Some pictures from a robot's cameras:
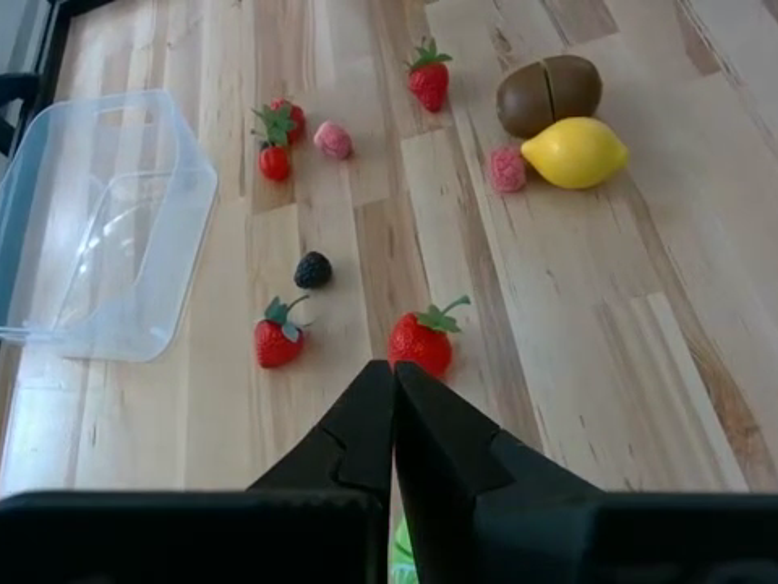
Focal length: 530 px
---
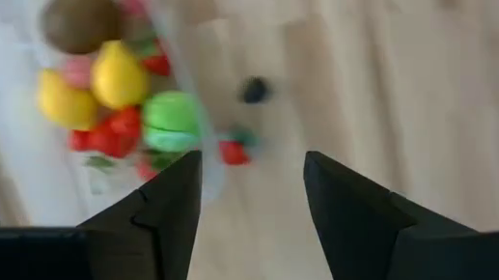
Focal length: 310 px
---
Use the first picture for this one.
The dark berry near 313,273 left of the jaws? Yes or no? yes
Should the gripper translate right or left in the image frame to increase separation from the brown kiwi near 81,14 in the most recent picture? right
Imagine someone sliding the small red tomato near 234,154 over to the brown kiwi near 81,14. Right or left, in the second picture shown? left
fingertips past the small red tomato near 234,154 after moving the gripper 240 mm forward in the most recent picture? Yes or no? yes
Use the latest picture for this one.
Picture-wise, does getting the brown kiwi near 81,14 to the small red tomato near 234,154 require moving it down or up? down
